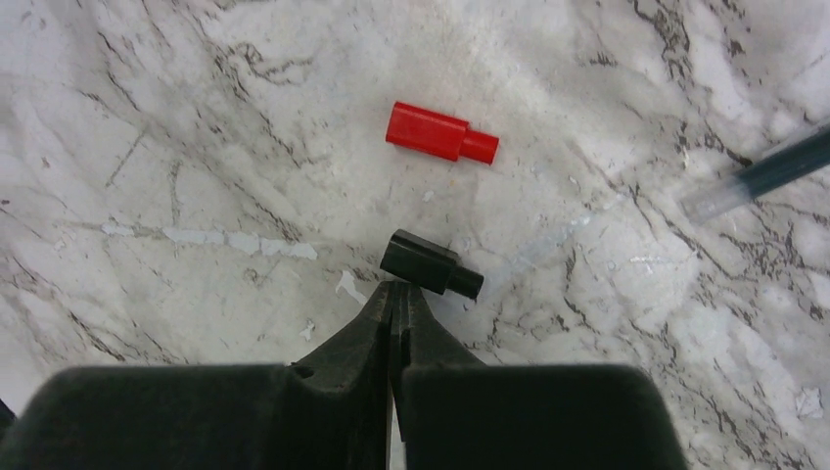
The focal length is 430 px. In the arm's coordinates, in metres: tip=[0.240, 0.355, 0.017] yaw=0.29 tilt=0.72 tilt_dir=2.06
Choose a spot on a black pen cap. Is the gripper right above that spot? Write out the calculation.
Black pen cap: at (431, 264)
Going straight down, the gripper lands at: (400, 287)
Offset right in the image ≈ 0.012 m
Offset up in the image ≈ 0.012 m
Image right, in the arm's axes = (cos(yaw), sin(yaw)) = (cos(0.29), sin(0.29)) = (0.958, 0.286)
Image up, in the arm's axes = (-sin(yaw), cos(yaw)) = (-0.286, 0.958)
Move = offset right * image right + offset up * image up = 0.012 * (0.958, 0.286) + 0.012 * (-0.286, 0.958) = (0.008, 0.015) m
Target = tip + move = (0.240, 0.355) + (0.008, 0.015) = (0.248, 0.370) m
Distance to move = sqrt(0.008^2 + 0.015^2) = 0.017 m
Lined up (within 0.02 m)? 0.017 < 0.02, so yes
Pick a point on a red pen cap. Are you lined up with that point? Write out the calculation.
Red pen cap: at (440, 133)
Going straight down, the gripper lands at: (400, 287)
Offset right in the image ≈ 0.016 m
Offset up in the image ≈ 0.053 m
Image right, in the arm's axes = (cos(yaw), sin(yaw)) = (cos(0.29), sin(0.29)) = (0.958, 0.286)
Image up, in the arm's axes = (-sin(yaw), cos(yaw)) = (-0.286, 0.958)
Move = offset right * image right + offset up * image up = 0.016 * (0.958, 0.286) + 0.053 * (-0.286, 0.958) = (0.000, 0.055) m
Target = tip + move = (0.240, 0.355) + (0.000, 0.055) = (0.240, 0.410) m
Distance to move = sqrt(0.000^2 + 0.055^2) = 0.055 m
Lined up (within 0.02 m)? 0.055 >= 0.02, so no
